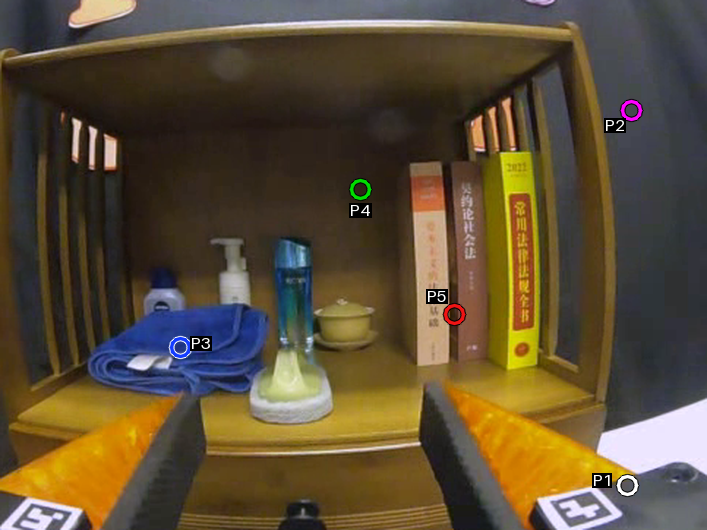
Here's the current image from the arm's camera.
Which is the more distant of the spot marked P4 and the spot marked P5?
the spot marked P4

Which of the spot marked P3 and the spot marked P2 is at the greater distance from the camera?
the spot marked P2

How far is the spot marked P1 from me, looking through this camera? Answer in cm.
7.6 cm

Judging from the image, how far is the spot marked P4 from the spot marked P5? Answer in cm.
28.4 cm

